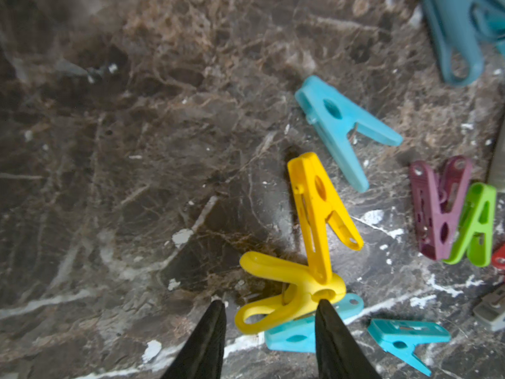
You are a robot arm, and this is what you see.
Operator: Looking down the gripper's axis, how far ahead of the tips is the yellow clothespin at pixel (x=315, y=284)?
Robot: 1.1 centimeters
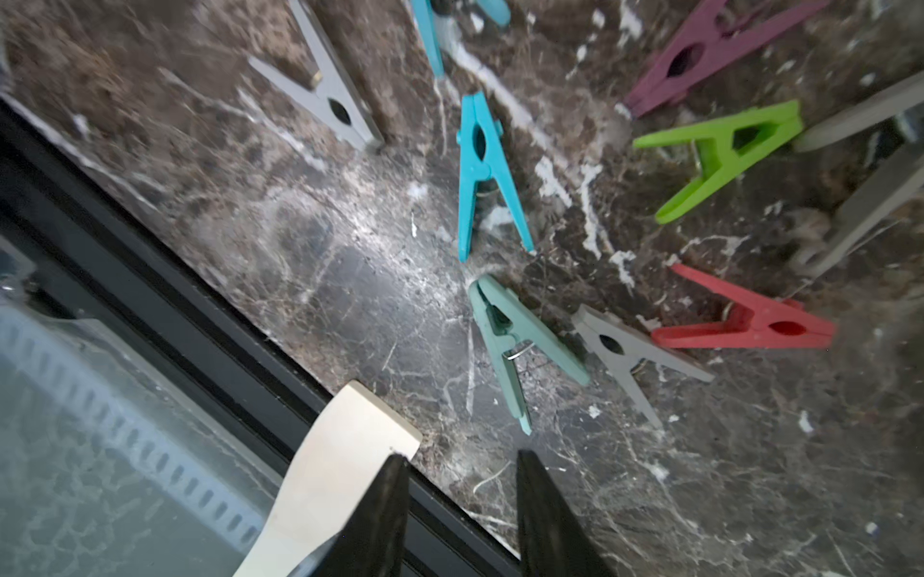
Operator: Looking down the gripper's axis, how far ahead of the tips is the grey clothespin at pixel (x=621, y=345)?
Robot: 4.0 centimeters
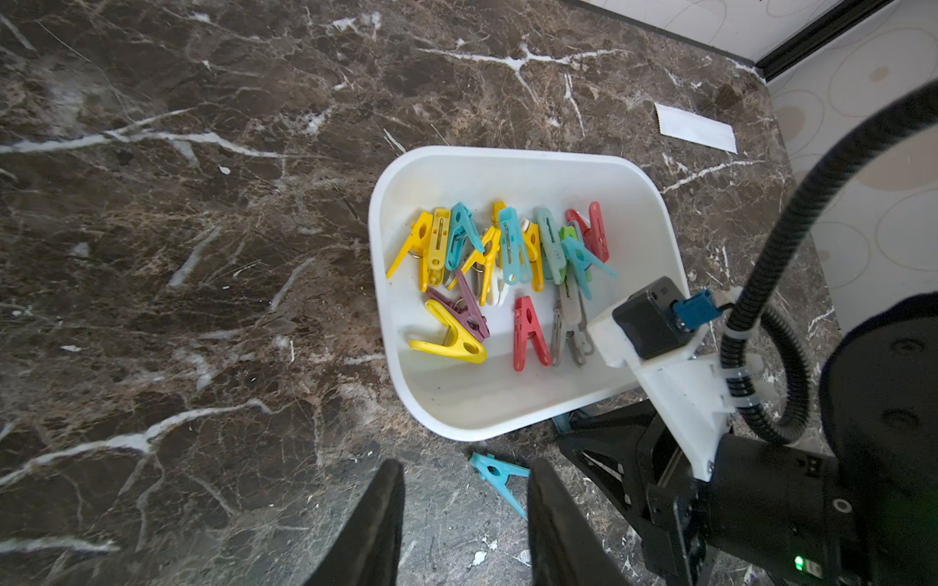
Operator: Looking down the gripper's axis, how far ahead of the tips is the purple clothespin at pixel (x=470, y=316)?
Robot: 15.0 centimeters
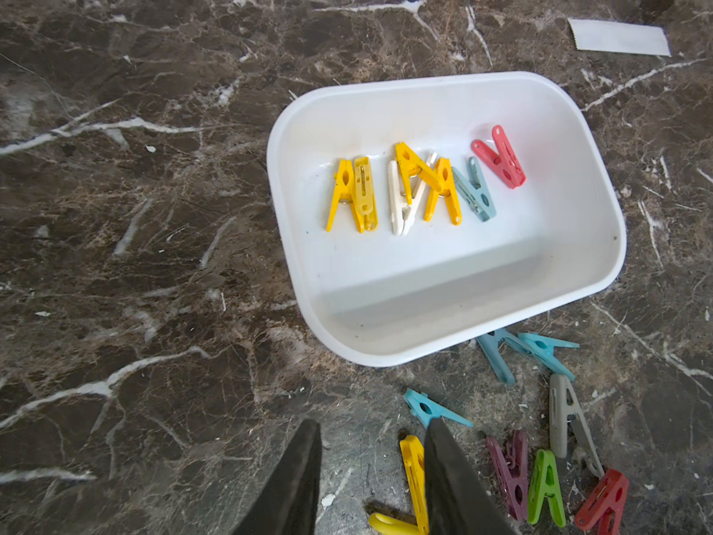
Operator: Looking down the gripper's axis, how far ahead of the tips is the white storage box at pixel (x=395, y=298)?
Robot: 13.8 centimeters
